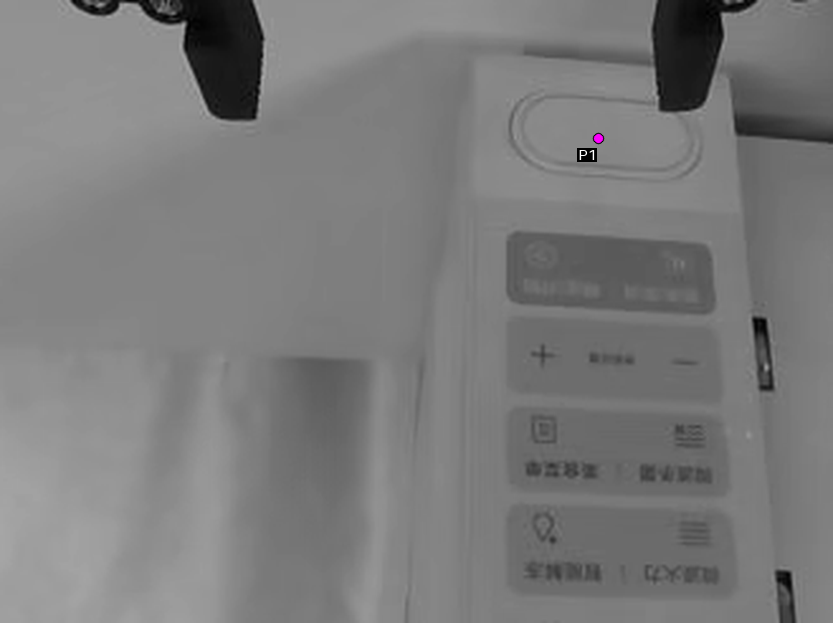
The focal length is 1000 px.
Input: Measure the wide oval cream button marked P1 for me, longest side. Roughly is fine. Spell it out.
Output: Fifty-seven millimetres.
